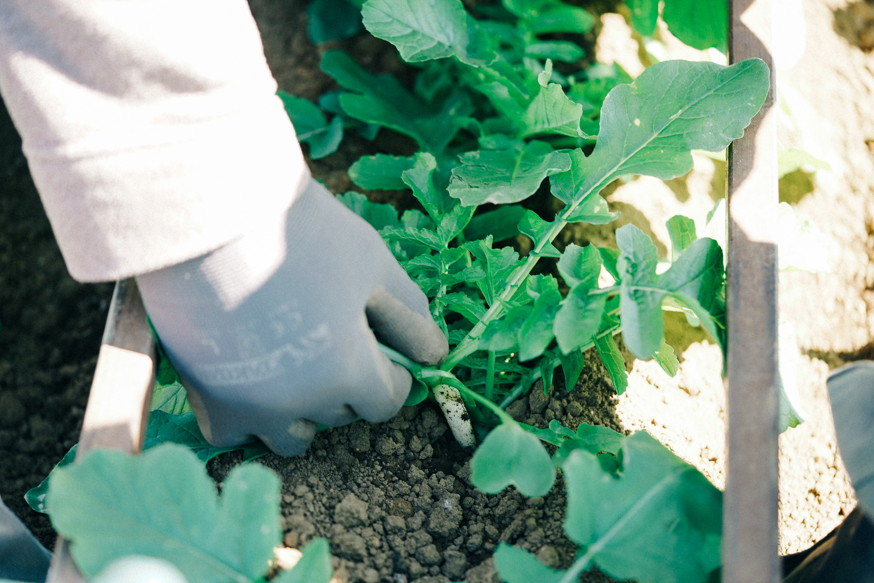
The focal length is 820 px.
Q: Based on this photo, what's the distance between the serrated green leaf at pixel (x=670, y=120) and the gray gardening glove at pixel (x=291, y=327) (mm)? Digits only.
A: 165
Q: the plant stem at pixel (x=512, y=284), width
Measure in mm. Digits only.
A: 5
Q: The gray gardening glove at pixel (x=291, y=327) less wide than 200 mm? Reply YES or NO.
A: YES
Q: How broad is the serrated green leaf at pixel (x=670, y=120) (mm)? Digits only.
A: 42
Q: Which is the more distant of the gray gardening glove at pixel (x=291, y=327) and the white radish root?
A: white radish root
